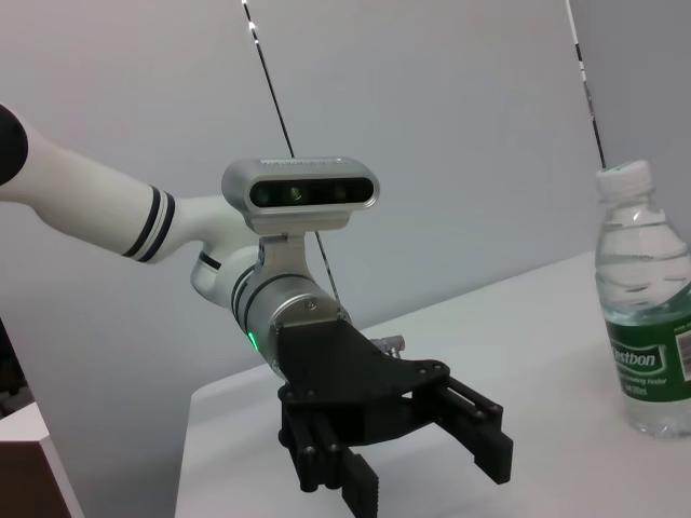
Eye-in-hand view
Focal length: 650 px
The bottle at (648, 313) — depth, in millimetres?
407
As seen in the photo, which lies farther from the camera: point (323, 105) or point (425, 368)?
point (323, 105)
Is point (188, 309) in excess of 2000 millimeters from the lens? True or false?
false
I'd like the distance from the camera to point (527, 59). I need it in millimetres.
869
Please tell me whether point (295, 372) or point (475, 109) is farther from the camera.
point (475, 109)
